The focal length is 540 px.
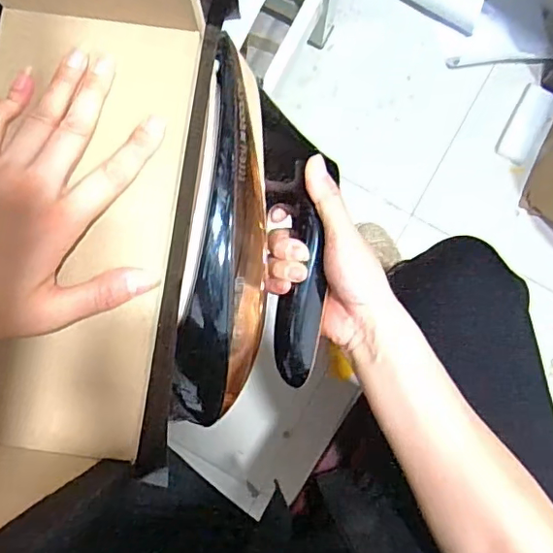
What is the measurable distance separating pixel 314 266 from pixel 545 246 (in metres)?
0.796

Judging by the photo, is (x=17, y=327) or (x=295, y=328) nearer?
(x=17, y=327)

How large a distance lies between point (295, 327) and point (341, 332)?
1.41 inches

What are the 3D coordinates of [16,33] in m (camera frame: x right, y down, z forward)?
(-0.161, -0.151, 0.337)

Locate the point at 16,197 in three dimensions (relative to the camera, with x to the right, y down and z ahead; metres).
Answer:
(-0.141, -0.043, 0.295)

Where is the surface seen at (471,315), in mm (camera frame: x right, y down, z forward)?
(206, 41, 572)

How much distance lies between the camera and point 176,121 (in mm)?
330

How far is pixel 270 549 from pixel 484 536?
19.0 centimetres

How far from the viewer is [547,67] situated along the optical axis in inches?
42.65

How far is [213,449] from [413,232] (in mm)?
564

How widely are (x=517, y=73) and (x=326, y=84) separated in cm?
37.9

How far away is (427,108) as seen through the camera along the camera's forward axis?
3.571 feet

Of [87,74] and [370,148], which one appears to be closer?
[87,74]

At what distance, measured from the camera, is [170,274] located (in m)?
0.330

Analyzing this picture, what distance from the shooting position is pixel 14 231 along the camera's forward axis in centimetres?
29.3

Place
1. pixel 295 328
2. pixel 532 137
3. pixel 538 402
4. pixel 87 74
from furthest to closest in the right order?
pixel 532 137
pixel 538 402
pixel 295 328
pixel 87 74

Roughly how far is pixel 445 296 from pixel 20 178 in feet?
1.457

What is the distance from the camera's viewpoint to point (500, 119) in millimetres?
1077

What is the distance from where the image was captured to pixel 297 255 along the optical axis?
400mm

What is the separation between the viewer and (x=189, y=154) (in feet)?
1.105

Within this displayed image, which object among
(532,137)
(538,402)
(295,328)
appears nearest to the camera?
(295,328)

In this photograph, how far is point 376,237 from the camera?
1009 mm

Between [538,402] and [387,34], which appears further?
[387,34]
